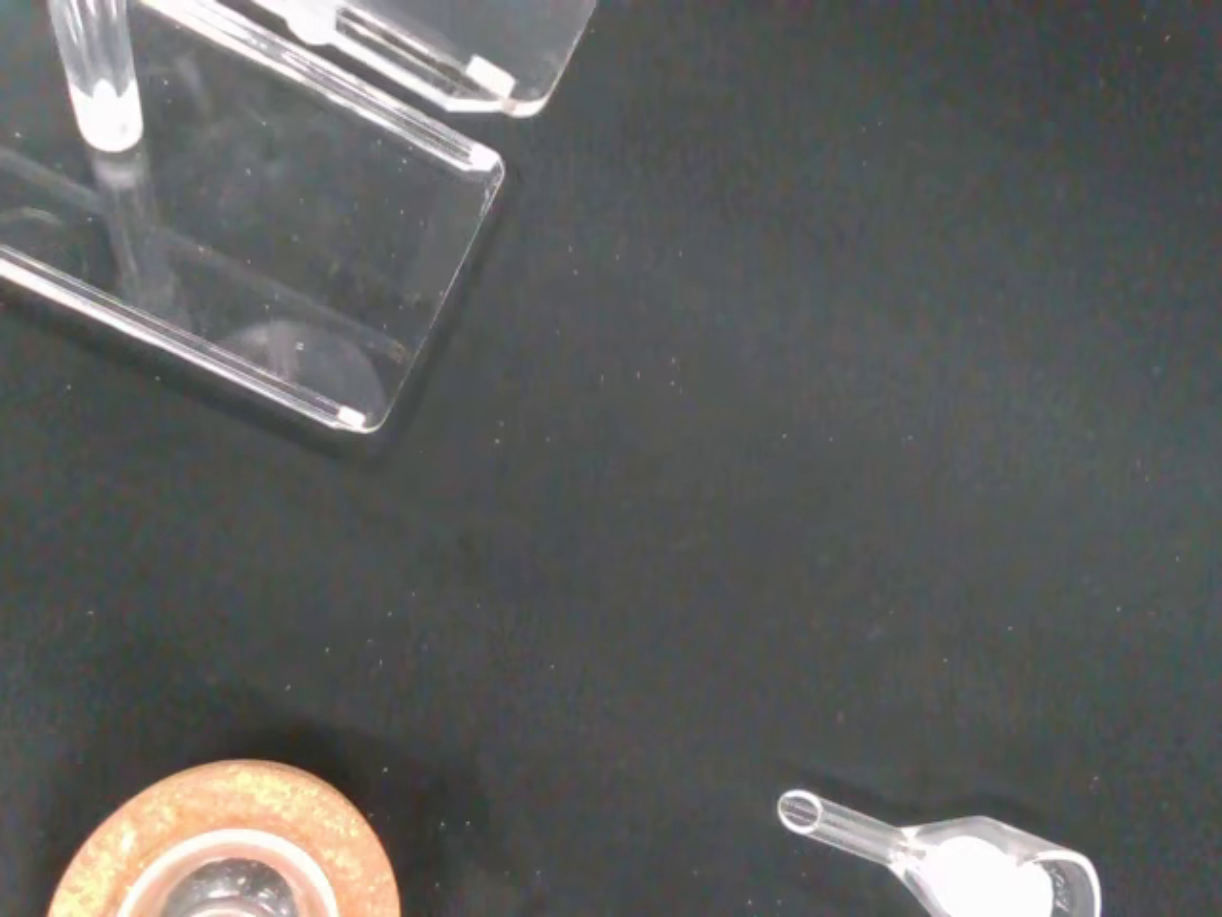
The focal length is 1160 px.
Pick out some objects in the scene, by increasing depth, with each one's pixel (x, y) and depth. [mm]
- clear plastic tube: [92, 37], 279 mm
- clear plastic box: [285, 226], 330 mm
- clear glass funnel: [963, 866], 343 mm

